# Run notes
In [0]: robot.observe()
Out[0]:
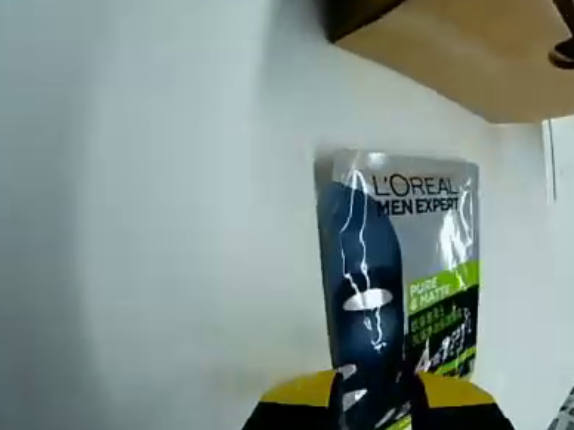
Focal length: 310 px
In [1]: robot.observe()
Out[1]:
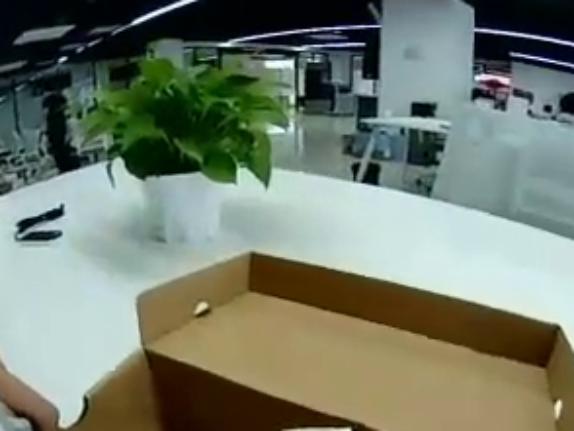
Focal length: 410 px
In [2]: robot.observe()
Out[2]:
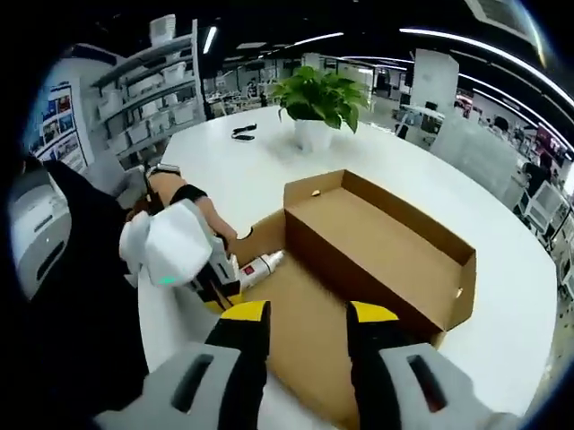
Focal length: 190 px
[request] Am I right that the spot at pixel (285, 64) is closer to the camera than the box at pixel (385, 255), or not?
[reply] No
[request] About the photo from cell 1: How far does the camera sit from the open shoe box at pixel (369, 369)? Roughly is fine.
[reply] 266 mm
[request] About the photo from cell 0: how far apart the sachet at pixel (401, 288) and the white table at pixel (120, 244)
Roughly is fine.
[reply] 129 mm
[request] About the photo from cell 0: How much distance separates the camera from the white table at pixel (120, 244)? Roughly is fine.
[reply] 98 mm
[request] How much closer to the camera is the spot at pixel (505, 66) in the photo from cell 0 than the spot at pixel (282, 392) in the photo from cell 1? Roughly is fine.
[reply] 114 mm
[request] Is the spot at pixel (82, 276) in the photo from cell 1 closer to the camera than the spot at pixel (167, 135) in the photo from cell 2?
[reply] Yes
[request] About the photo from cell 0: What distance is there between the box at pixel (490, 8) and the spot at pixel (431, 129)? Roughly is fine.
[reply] 91 mm
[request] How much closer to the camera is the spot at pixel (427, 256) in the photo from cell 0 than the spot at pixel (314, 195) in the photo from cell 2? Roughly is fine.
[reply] 187 mm
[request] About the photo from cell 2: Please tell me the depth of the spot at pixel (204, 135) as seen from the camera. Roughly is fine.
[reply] 979 mm
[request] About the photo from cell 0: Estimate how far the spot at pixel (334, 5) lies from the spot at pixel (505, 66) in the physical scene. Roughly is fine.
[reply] 94 mm
